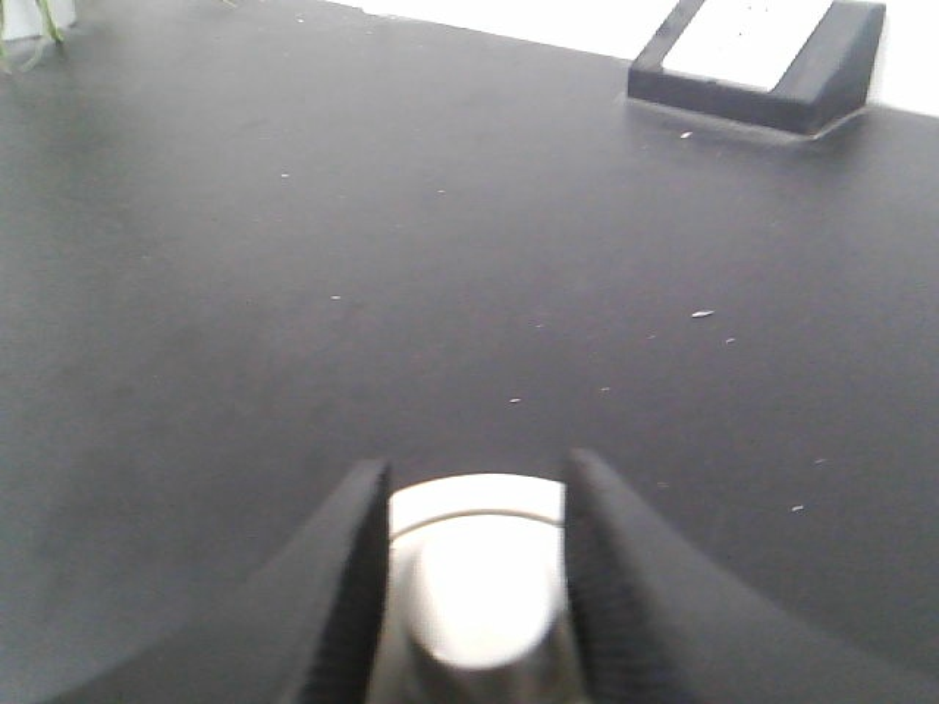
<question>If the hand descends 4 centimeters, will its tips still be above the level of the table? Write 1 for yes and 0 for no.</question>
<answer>1</answer>
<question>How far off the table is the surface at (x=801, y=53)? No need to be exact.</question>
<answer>4 centimeters</answer>
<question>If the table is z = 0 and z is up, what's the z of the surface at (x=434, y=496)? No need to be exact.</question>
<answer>9 centimeters</answer>
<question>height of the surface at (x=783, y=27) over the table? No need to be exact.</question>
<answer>5 centimeters</answer>
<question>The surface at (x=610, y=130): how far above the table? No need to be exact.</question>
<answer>0 centimeters</answer>
